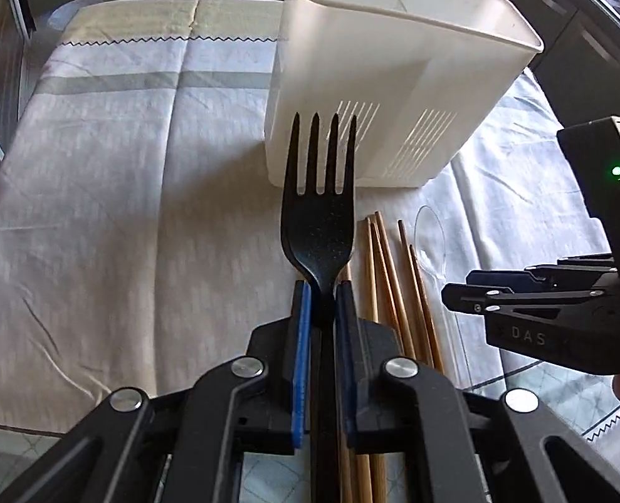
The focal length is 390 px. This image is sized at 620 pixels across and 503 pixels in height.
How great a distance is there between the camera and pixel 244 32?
0.34 meters

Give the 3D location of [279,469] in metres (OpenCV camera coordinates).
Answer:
(-0.019, 0.131, 0.204)

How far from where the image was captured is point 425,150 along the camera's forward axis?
25.1 centimetres

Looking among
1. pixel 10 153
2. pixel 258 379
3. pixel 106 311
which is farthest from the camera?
pixel 10 153

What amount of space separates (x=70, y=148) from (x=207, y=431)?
27.9 cm

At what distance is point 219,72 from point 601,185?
31.1cm

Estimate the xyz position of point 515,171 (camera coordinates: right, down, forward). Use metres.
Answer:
(0.206, -0.075, 0.341)

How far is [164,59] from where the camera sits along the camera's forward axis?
30.9 cm

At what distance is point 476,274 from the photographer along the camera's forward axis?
25.5 cm

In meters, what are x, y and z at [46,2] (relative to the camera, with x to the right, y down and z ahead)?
(-1.137, -0.988, 1.081)

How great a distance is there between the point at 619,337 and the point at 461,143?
0.577 ft

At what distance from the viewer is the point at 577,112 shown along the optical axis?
0.72 metres

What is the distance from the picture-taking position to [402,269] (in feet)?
0.90

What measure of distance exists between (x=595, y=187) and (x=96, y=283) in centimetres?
27.5

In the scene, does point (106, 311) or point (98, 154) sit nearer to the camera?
point (106, 311)

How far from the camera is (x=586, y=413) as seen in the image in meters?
0.25

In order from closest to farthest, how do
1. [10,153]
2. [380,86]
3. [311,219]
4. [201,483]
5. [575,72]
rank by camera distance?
1. [201,483]
2. [311,219]
3. [380,86]
4. [10,153]
5. [575,72]

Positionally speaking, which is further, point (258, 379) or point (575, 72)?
point (575, 72)

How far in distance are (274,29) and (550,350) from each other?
0.38 meters

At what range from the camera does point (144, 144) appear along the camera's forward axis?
0.27 meters

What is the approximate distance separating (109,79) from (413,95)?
26.4 cm

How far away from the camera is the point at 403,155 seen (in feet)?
0.83

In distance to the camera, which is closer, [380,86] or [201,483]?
[201,483]
